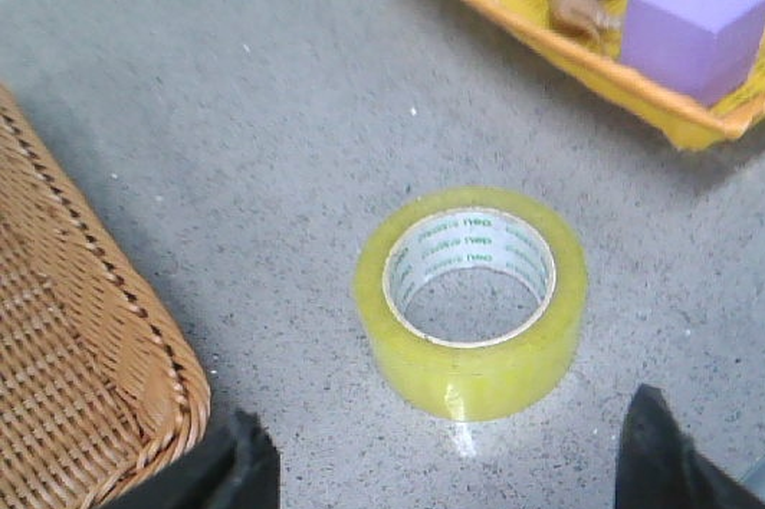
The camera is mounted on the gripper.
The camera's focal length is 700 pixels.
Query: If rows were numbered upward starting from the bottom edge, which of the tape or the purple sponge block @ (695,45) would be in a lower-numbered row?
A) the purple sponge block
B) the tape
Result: B
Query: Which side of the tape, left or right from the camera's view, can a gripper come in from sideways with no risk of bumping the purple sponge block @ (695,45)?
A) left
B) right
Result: A
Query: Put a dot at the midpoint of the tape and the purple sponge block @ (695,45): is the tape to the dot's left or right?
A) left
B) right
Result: A
